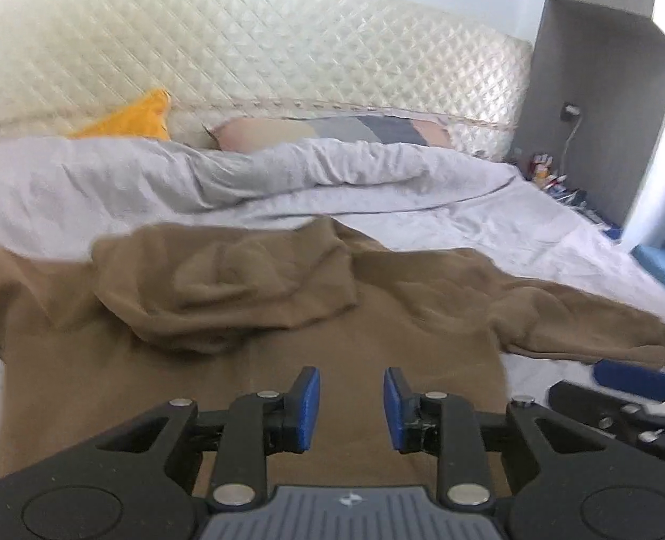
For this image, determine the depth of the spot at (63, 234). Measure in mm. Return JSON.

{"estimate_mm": 612}

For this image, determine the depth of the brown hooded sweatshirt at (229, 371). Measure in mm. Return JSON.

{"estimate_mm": 402}

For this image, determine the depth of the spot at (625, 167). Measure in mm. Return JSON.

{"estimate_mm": 1331}

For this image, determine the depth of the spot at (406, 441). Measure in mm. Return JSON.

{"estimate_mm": 96}

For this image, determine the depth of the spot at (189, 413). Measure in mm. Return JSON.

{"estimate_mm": 88}

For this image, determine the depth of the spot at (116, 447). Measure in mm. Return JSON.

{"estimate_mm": 73}

